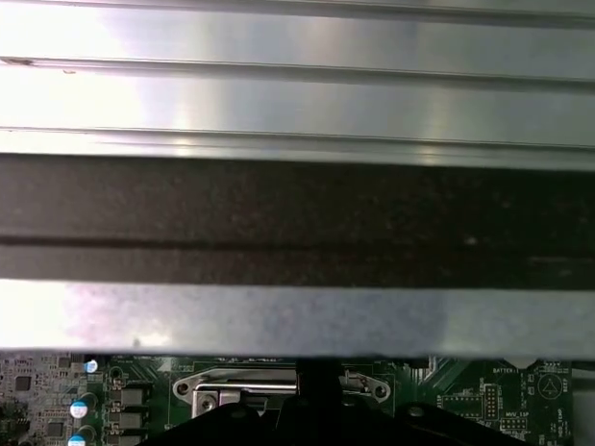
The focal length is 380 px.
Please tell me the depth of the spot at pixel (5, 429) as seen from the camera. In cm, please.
17.3 cm

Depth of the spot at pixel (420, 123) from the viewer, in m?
0.221 m

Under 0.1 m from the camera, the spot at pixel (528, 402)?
No

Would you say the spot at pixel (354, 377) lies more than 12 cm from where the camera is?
Yes

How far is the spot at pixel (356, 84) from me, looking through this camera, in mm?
220 mm

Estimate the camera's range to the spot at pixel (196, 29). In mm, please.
216 mm

